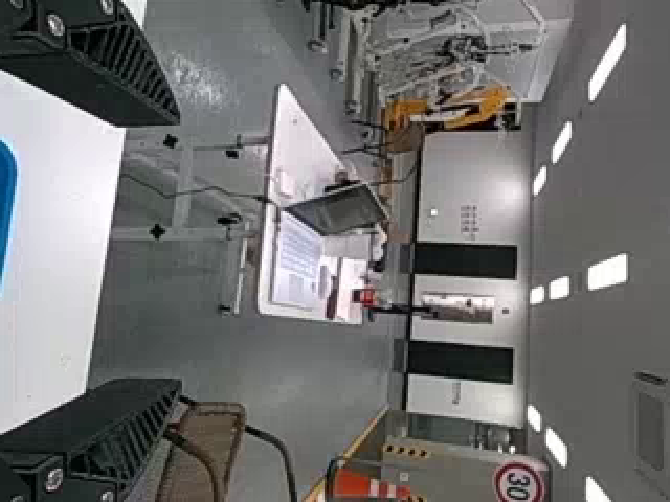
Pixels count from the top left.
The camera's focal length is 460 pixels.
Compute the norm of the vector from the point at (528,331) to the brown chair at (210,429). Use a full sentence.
Between the point at (528,331) and the brown chair at (210,429), the distance is 8.92 meters.
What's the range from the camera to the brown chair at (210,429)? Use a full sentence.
The depth of the brown chair at (210,429) is 1.42 meters.
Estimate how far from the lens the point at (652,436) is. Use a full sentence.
In this image, the depth of the point at (652,436) is roughly 3.46 meters.
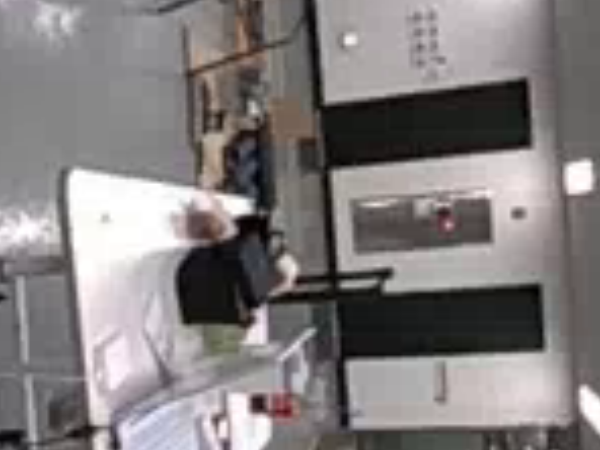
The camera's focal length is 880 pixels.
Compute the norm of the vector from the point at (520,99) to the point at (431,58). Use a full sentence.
Between the point at (520,99) and the point at (431,58), the distance is 1.02 meters.
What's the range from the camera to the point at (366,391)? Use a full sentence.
The depth of the point at (366,391) is 9.94 meters.
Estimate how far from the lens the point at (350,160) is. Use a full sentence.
In this image, the depth of the point at (350,160) is roughly 10.15 meters.
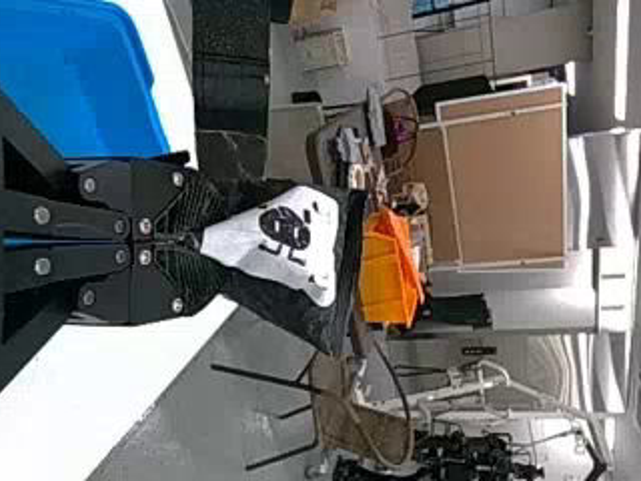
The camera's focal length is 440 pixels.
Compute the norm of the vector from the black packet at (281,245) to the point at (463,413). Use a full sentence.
Between the black packet at (281,245) and the point at (463,413), the distance is 4.60 meters.
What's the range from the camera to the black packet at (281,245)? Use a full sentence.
The depth of the black packet at (281,245) is 0.18 meters.
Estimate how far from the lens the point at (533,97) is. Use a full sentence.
In this image, the depth of the point at (533,97) is roughly 2.95 meters.
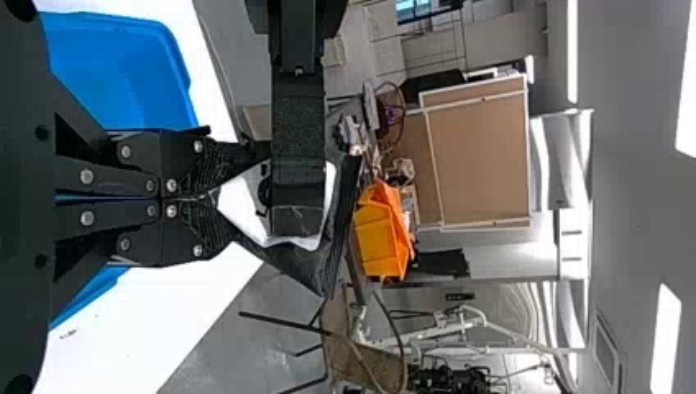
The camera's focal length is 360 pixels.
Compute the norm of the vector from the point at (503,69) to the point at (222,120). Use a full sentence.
Between the point at (503,69) and the point at (222,120), the distance is 5.40 meters.
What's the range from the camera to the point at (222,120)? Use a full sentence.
The depth of the point at (222,120) is 0.64 meters.
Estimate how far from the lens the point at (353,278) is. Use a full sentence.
In this image, the depth of the point at (353,278) is roughly 1.39 meters.
